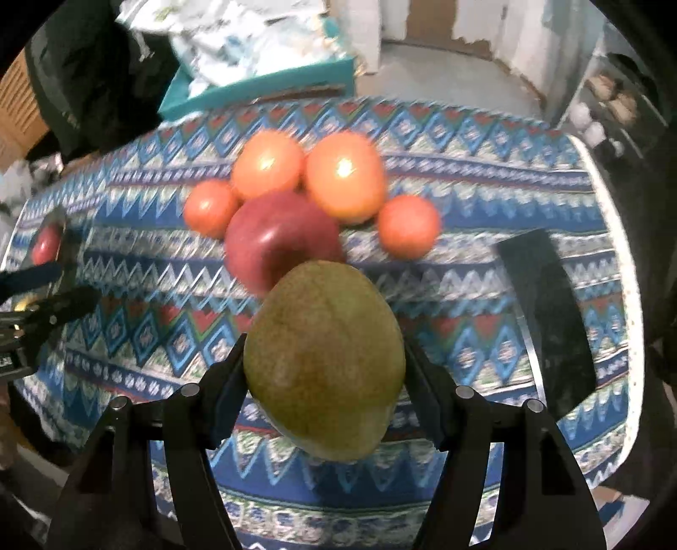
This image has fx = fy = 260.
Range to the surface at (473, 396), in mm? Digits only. 69
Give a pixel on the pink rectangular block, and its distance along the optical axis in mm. Not in view.
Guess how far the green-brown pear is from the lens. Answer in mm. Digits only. 80
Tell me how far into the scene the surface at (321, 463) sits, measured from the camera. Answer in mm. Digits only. 136
